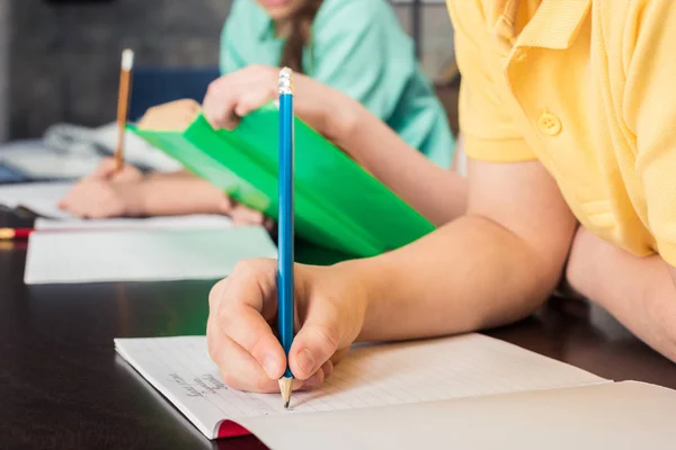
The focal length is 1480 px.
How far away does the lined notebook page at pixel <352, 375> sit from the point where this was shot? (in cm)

About 75.4cm

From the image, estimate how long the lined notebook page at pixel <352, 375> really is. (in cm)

About 23.0cm

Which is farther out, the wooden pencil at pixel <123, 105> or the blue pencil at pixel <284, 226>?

The wooden pencil

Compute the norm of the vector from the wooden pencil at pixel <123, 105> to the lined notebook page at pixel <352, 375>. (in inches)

About 24.2in

